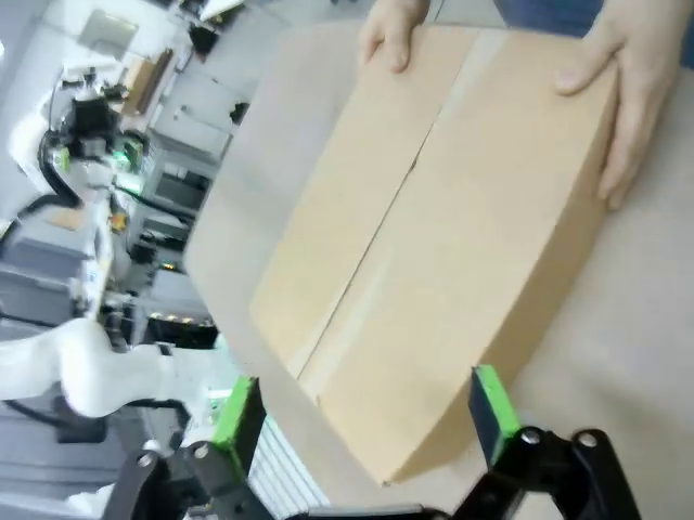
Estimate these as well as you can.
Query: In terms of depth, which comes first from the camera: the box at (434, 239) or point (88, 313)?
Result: the box at (434, 239)
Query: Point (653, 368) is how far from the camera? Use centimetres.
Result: ~22.8 centimetres
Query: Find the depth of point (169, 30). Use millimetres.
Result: ~4325 millimetres
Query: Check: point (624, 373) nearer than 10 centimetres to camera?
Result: no
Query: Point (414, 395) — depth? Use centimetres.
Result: ~26.2 centimetres
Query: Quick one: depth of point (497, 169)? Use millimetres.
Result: ~247 millimetres
